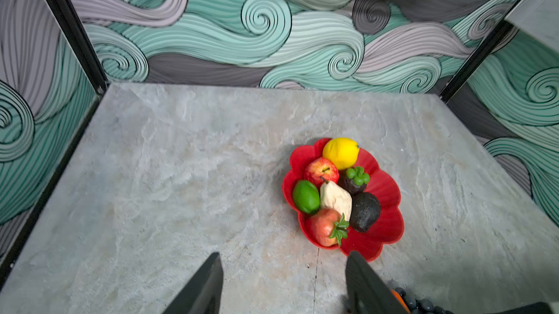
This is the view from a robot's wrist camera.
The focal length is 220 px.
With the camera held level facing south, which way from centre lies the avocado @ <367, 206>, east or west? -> west
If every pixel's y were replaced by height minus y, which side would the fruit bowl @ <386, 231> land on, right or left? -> right
